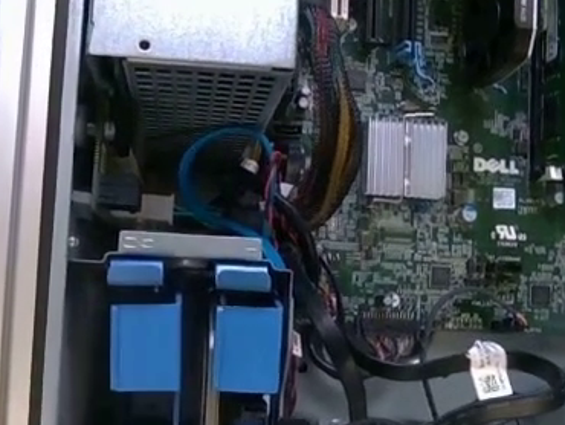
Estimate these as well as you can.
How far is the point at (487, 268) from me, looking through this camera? 34.1 centimeters
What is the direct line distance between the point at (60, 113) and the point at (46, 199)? 2.5 centimeters
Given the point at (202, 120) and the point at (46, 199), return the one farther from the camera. the point at (202, 120)
